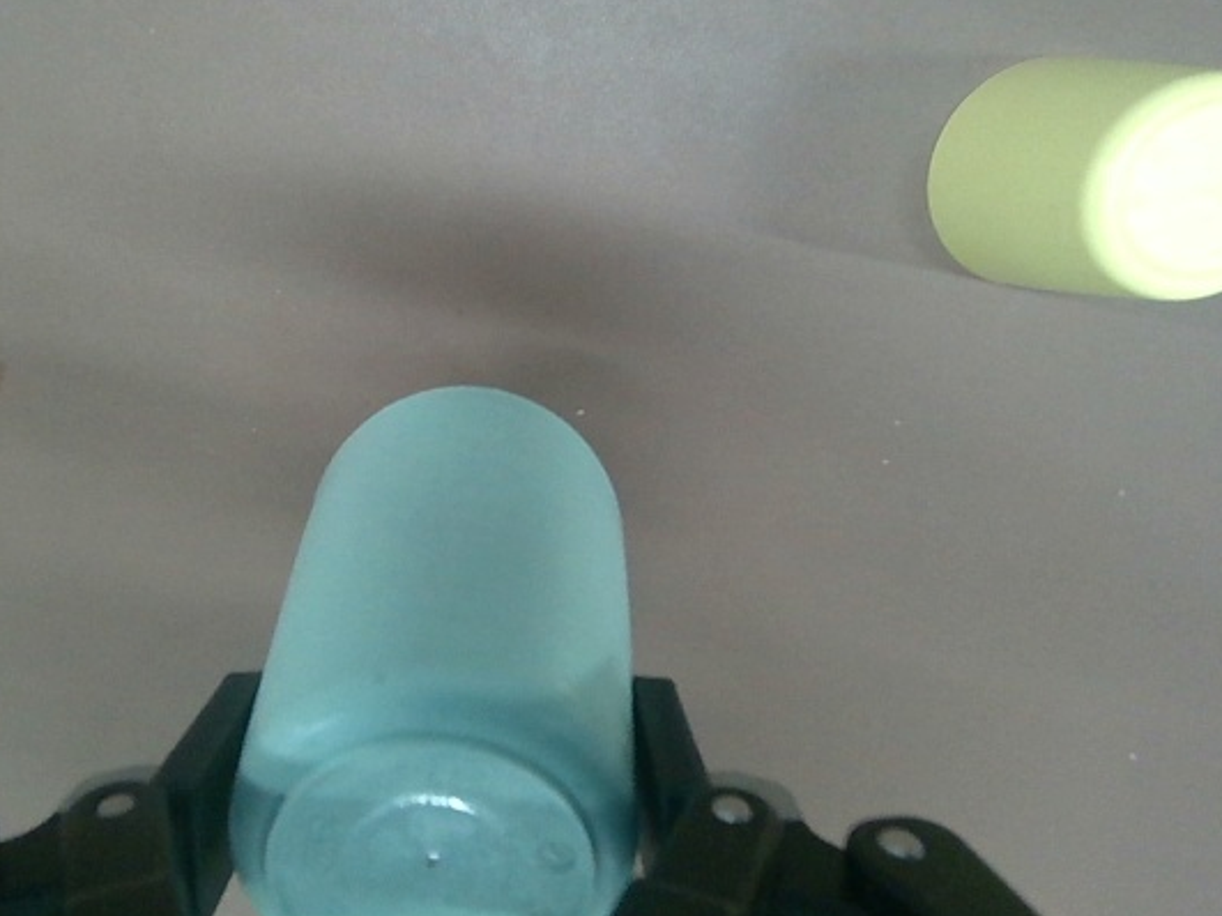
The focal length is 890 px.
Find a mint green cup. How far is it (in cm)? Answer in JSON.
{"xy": [433, 792], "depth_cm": 11.6}
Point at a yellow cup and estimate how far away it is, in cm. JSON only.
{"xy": [1085, 173], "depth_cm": 22.8}
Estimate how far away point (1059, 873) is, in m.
0.379
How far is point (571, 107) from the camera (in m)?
0.300
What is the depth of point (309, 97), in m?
0.303
